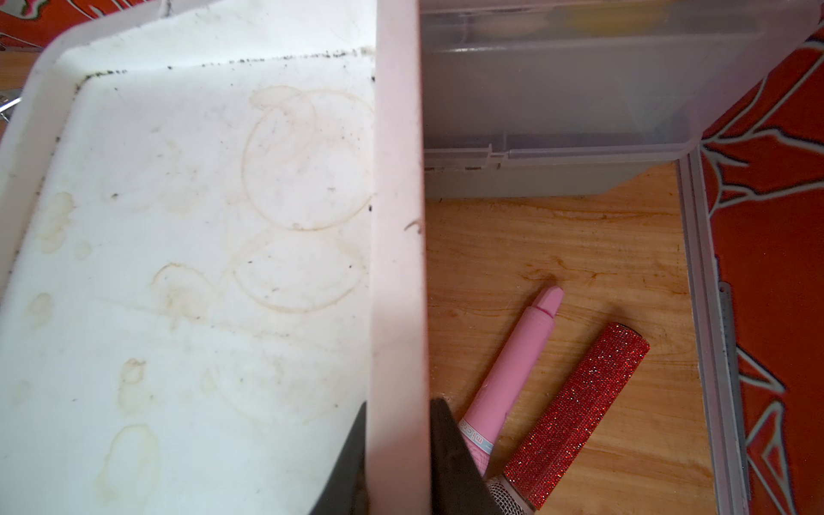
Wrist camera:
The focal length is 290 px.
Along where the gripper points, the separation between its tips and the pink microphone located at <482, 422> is 12.0 cm.
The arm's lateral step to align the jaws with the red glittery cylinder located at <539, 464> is 12.2 cm to the right.
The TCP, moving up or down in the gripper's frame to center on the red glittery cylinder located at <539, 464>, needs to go 19.6 cm down.
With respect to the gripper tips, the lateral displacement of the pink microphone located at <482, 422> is 7.3 cm to the right.
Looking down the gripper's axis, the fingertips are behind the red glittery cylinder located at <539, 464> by 9.6 cm.
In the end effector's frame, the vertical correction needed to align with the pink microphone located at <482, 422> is 17.7 cm down.
